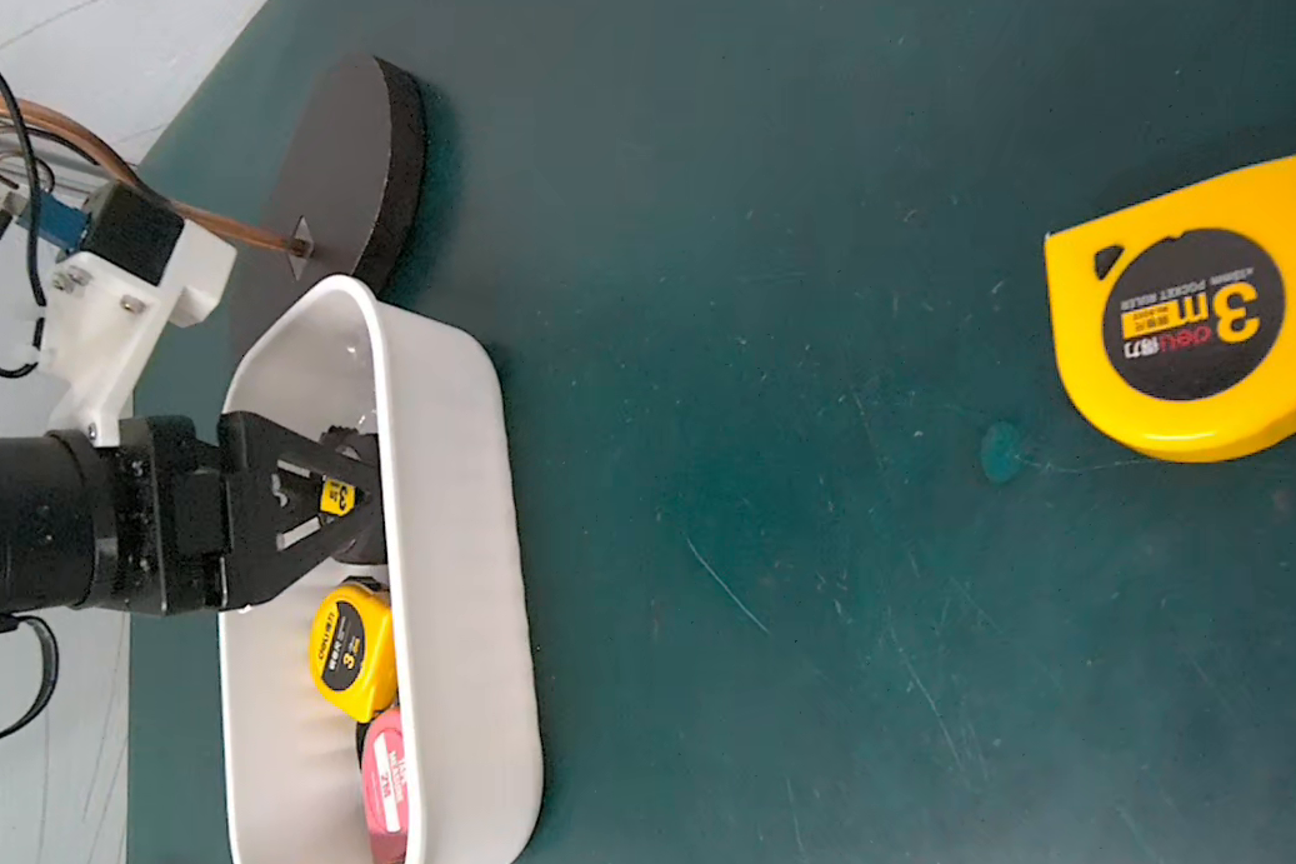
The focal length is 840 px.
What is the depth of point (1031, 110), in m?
0.233
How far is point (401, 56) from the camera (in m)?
0.463
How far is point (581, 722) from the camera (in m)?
0.330
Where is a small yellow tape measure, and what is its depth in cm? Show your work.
Pixel: (1207, 300)
Opposite edges: (1172, 193), (1252, 452)
Size in the image = √((1252 − 1172)² + (452 − 193)²) = 271 px
Actual size ≈ 5.6 cm
Distance = focal length × actual size ÷ size in the image = 840 × 5.6 ÷ 271 = 17.4 cm
